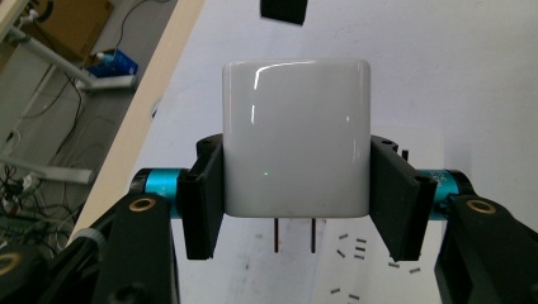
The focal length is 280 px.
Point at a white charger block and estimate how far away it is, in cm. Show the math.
Location: (296, 104)
Endpoints: (296, 60), (296, 217)
Size in the image = 217 - 60 = 157 px
Real size ≈ 4.4 cm
Depth = focal length * real size / size in the image = 280 * 4.4 / 157 = 7.8 cm
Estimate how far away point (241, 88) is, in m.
0.08
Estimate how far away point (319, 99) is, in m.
0.07
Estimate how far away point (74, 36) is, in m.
1.82
